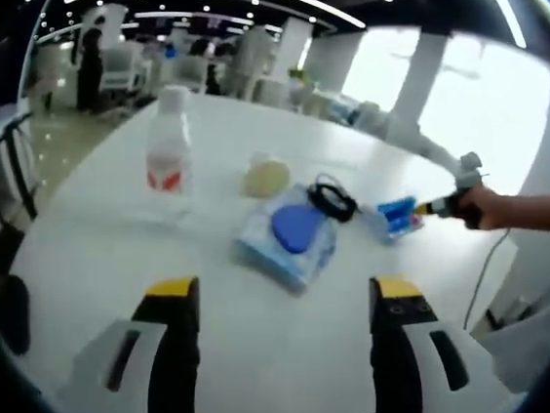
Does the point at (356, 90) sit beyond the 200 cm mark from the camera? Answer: Yes.
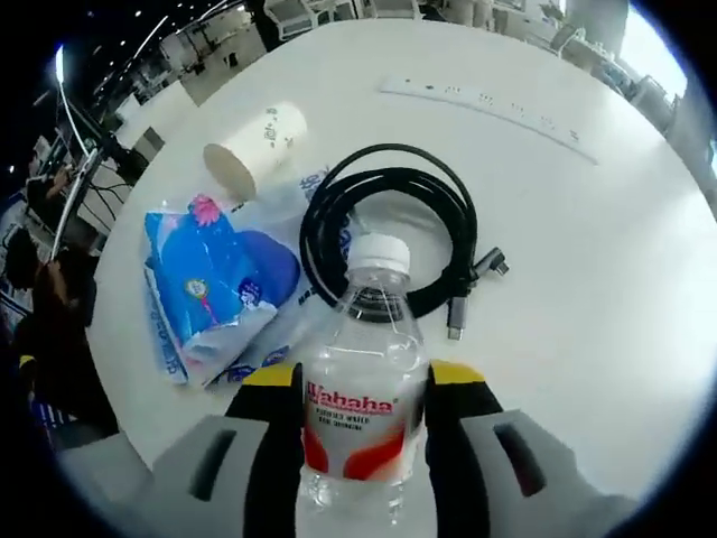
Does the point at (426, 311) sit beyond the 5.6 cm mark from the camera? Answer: Yes.
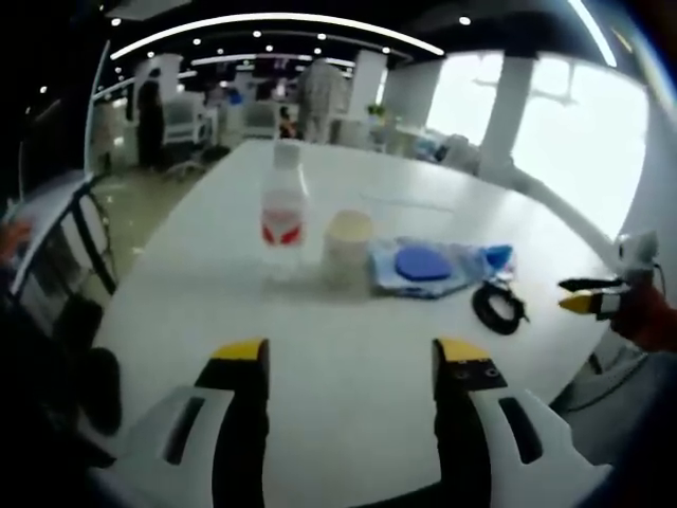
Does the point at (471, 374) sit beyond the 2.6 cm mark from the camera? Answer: Yes.
